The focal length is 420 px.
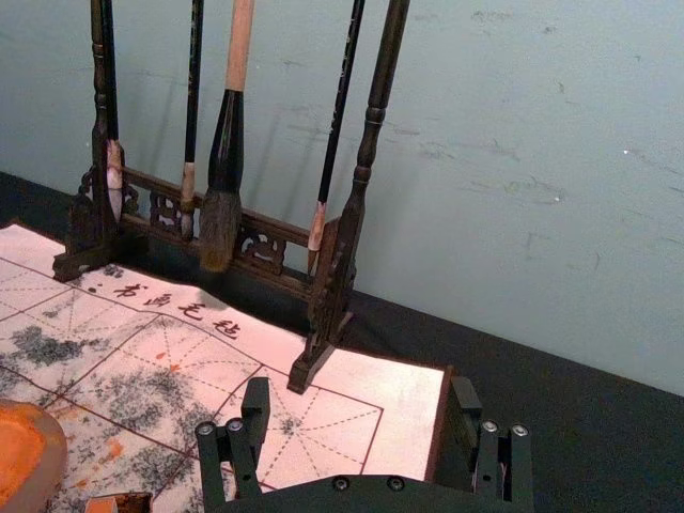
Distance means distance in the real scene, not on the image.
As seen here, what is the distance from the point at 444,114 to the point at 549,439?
28.5 centimetres

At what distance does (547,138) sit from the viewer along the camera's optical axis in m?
0.365

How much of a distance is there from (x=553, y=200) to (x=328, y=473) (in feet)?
0.979

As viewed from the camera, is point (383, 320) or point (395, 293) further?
point (395, 293)

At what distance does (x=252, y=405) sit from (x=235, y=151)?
0.687ft

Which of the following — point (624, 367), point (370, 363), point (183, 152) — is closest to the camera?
point (370, 363)

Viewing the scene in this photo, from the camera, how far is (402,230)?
43.4 cm

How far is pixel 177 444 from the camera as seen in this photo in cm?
25.8

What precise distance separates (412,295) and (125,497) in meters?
0.327

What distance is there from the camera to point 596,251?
1.248 feet

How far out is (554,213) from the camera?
0.382 metres

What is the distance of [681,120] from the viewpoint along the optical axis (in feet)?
1.088

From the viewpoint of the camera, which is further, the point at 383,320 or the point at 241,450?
the point at 383,320

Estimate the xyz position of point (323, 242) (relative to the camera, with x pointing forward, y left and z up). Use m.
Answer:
(0.316, 0.012, 0.011)

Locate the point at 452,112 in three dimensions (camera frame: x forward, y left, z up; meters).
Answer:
(0.383, -0.103, 0.132)

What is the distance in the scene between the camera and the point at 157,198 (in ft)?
1.243

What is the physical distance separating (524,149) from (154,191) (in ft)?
1.087

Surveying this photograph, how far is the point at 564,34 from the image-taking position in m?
0.338

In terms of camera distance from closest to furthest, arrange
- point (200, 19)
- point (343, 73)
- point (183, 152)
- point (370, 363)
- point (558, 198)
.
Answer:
point (343, 73)
point (200, 19)
point (370, 363)
point (558, 198)
point (183, 152)

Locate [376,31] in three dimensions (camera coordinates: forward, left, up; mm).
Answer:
(383, -34, 206)

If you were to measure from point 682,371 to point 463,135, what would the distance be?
302 millimetres

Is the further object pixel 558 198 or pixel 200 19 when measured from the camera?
pixel 558 198

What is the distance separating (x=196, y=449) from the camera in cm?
25.6
